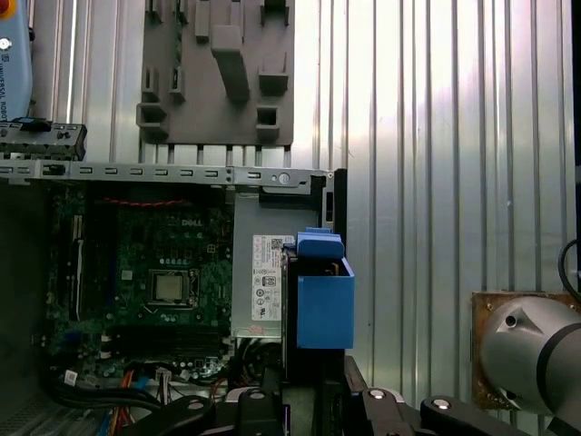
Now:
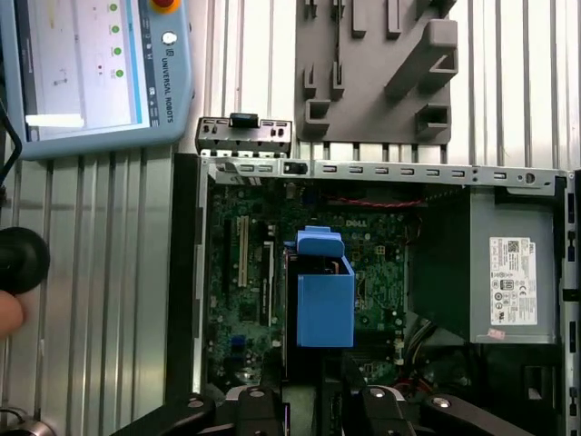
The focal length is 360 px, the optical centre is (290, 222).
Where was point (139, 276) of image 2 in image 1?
out of view
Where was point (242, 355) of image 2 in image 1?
[78, 350]
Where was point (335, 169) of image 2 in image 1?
[91, 170]
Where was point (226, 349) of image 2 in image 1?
[62, 344]
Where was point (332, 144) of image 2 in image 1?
[176, 146]
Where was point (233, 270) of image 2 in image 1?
[68, 267]
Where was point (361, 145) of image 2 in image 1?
[205, 147]
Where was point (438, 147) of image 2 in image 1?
[281, 148]
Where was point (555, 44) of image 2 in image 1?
[402, 47]
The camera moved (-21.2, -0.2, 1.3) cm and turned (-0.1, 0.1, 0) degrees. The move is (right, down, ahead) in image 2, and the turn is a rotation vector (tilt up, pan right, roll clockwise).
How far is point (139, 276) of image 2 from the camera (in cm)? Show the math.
Same point in image 1: out of view, so can't triangulate
Depth ≈ 45.6 cm
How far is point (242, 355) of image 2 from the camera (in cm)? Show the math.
Same point in image 1: (78, 350)
Lens distortion: small
Without the rotation = (78, 350) rotated by (0.1, -0.1, 0) degrees = (77, 349)
Disparity in x = 77 − 242 = -165 px
Pixels from centre = 77 − 290 = -213 px
Depth = (focal length × move right − pixels from centre × move ahead) ÷ disparity = (360 × (-21.2) − (-213) × 1.3) ÷ (-165) = (-7632 − (-276.9)) ÷ (-165) = -7355.1 ÷ (-165) = 44.6 cm
